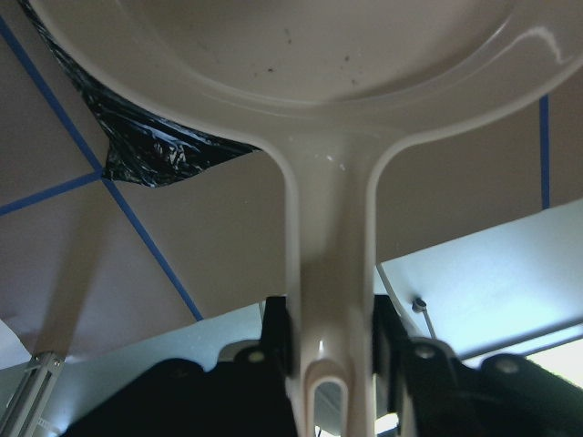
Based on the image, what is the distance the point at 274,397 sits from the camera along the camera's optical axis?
8.5 centimetres

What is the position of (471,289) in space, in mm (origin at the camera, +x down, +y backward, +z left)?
(311, -1843, -747)

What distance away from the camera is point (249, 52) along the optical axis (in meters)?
0.189

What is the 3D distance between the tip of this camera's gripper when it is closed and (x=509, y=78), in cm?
11.8

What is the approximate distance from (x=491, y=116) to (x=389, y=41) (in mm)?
64

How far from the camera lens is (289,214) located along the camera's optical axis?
0.150m

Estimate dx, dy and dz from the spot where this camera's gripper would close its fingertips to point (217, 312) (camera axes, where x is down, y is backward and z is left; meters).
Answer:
(0.092, -0.422, 0.122)

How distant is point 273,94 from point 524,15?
11.3cm

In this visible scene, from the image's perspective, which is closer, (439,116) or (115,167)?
(439,116)

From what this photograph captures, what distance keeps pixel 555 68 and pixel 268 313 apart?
0.133 metres

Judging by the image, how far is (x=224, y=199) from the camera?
48.8 cm

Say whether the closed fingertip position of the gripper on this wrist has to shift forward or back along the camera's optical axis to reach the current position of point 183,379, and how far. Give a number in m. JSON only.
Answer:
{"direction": "back", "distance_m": 0.058}

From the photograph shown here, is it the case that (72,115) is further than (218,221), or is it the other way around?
(218,221)

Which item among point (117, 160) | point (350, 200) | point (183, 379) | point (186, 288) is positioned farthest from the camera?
point (186, 288)

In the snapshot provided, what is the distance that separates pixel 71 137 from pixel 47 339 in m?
0.307

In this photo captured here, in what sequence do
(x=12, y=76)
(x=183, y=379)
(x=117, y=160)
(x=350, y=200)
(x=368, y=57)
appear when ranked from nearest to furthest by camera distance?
(x=183, y=379) < (x=350, y=200) < (x=368, y=57) < (x=117, y=160) < (x=12, y=76)

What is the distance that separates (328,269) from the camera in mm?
147

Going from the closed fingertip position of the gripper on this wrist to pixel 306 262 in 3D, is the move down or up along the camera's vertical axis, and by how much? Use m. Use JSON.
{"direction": "up", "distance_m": 0.023}

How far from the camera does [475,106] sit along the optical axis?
0.533ft

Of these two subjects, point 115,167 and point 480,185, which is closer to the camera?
point 115,167

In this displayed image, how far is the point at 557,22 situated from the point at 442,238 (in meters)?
0.402

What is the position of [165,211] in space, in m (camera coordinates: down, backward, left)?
(-0.006, -0.489, 0.153)

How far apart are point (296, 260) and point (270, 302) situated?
1.8cm

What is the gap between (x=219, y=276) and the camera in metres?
0.548

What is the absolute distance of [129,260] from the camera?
520mm

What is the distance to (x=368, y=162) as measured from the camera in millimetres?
150

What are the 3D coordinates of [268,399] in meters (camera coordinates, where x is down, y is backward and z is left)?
(0.036, -0.084, 0.006)
